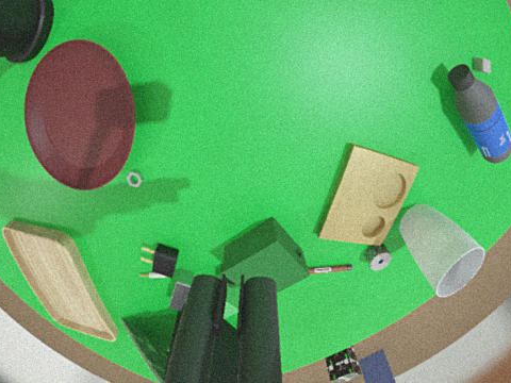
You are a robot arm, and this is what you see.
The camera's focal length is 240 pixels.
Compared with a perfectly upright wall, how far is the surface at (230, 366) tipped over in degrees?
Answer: ~0 deg
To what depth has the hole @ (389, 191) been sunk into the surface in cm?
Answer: ~0.6 cm
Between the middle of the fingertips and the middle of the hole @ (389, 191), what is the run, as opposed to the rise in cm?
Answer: ~16.8 cm
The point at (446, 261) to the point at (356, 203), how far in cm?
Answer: ~12.0 cm
